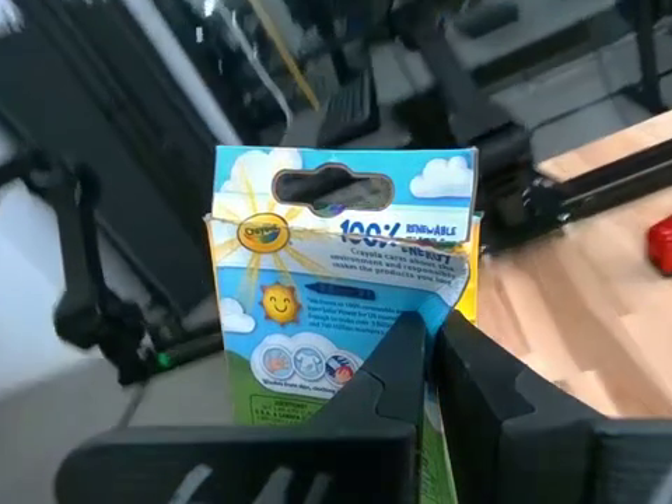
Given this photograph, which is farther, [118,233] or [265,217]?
[118,233]

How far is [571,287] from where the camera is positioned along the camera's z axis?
1.498 ft

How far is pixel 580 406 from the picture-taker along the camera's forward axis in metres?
0.060

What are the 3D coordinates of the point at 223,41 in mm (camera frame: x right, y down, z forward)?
(-788, -1498, 3315)

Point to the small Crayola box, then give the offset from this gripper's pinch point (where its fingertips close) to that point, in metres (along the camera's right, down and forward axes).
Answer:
(340, 296), offset (-0.022, -0.008, 0.005)

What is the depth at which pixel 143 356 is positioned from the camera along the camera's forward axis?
72.8 centimetres

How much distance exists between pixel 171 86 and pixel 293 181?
3345 millimetres

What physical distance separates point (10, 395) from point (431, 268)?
3629 mm

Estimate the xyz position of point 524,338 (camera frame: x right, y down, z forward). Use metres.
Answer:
(0.190, 0.087, 0.437)

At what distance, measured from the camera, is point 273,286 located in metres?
0.119

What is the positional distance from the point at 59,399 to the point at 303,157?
121.28 inches

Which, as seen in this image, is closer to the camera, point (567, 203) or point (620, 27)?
point (567, 203)

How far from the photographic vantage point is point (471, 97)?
20.16 inches

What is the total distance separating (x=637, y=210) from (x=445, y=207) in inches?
20.39

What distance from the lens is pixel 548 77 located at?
3.206 m

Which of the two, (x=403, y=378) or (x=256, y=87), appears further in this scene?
(x=256, y=87)

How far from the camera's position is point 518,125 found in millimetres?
486

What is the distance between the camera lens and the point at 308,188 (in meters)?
0.115
